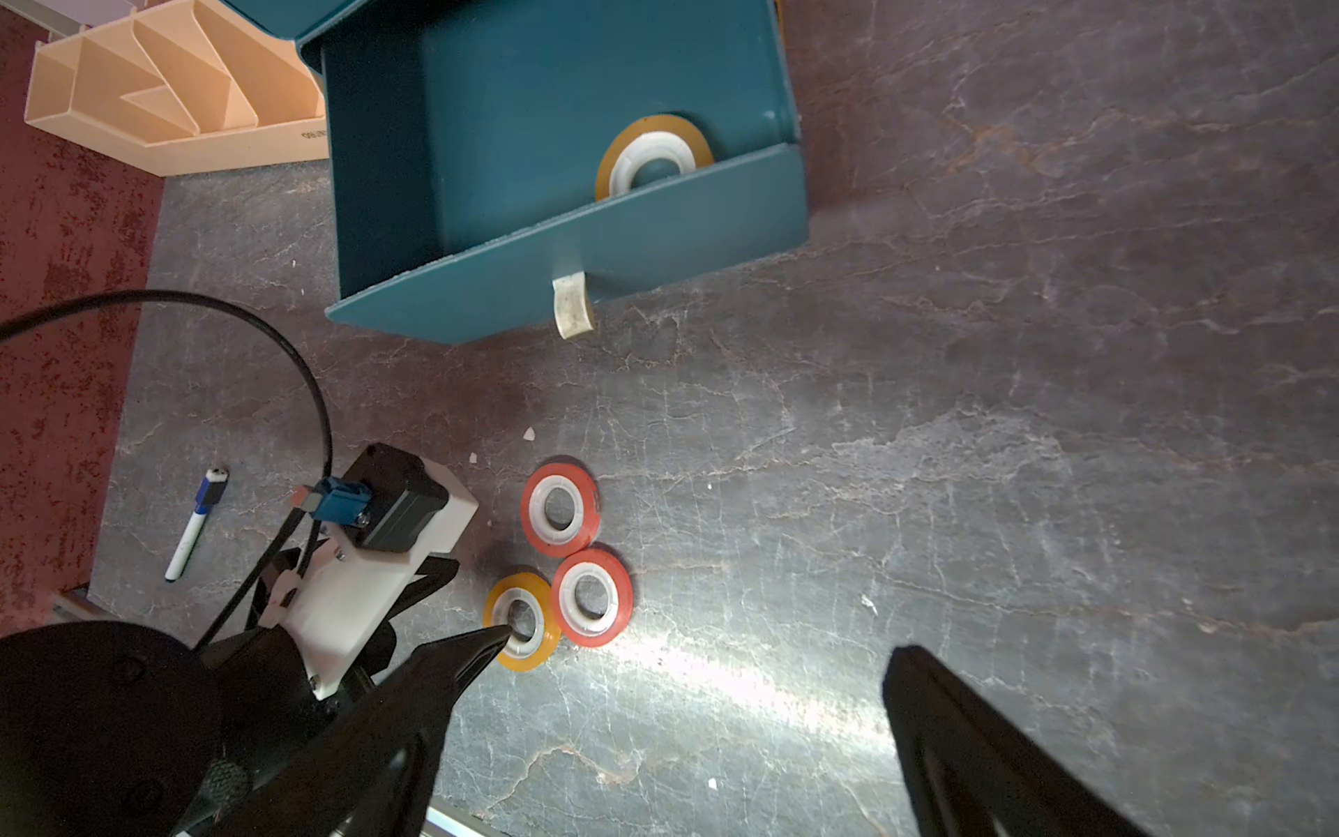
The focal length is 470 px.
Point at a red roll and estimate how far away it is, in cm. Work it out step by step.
Location: (597, 565)
Endpoints: (555, 616), (630, 579)
Span in the image = sqrt((630 - 555)^2 + (616 - 579)^2) = 84 px
Actual span: about 5.3 cm
Depth = focal length * actual span / span in the image = 470 * 5.3 / 84 = 29.7 cm
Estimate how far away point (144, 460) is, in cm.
46.9
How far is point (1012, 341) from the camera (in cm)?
22.4
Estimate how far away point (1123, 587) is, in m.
0.20
